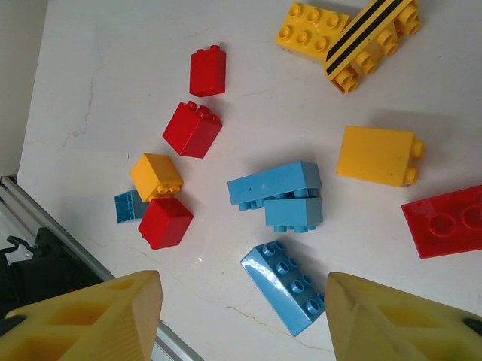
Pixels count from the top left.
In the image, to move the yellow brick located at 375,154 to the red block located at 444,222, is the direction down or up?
Down

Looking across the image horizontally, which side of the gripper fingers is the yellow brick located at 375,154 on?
Right

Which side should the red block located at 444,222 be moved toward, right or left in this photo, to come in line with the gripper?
Left

